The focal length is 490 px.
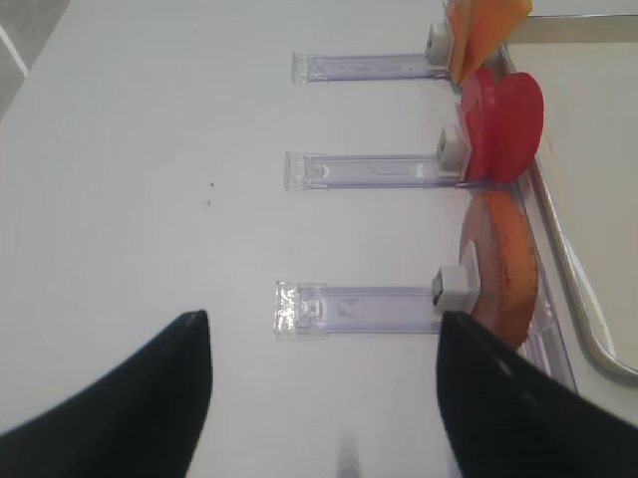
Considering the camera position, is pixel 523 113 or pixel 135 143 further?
pixel 135 143

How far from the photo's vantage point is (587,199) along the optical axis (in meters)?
0.33

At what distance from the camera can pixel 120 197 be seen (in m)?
0.37

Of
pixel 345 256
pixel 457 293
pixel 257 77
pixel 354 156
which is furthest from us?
pixel 257 77

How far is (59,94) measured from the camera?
0.44m

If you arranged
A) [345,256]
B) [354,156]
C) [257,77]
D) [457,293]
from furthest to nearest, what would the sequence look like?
[257,77] → [354,156] → [345,256] → [457,293]

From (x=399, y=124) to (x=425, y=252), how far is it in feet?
0.39

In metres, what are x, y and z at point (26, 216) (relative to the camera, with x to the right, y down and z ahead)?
(-0.219, 0.000, 0.367)

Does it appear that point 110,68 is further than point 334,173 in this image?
Yes

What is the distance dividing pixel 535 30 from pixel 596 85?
72 mm

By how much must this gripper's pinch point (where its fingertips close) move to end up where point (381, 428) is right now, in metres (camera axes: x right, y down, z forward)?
(0.032, 0.088, 0.146)

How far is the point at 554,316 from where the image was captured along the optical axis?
0.28 meters

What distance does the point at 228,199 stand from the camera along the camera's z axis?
0.36 m

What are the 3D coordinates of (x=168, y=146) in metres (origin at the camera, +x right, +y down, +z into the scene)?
(-0.122, -0.056, 0.394)

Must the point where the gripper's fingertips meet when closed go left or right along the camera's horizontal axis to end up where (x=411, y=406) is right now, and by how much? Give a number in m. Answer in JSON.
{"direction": "right", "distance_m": 0.049}

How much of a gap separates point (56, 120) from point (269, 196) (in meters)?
0.21

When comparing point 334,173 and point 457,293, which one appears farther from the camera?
point 334,173

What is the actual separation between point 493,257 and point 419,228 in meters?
0.10

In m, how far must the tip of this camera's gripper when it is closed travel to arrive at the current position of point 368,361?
0.18

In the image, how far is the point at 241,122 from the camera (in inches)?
15.84

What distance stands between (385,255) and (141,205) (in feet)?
0.60

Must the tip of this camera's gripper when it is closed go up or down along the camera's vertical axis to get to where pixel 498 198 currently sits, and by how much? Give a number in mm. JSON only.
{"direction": "up", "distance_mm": 37}

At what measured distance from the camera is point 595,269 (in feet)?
0.99

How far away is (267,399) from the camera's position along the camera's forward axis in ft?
0.93

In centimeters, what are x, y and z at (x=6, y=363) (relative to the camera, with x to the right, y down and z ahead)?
(-19.6, 9.2, 30.8)

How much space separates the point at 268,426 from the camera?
0.28 m

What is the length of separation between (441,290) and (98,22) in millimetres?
431
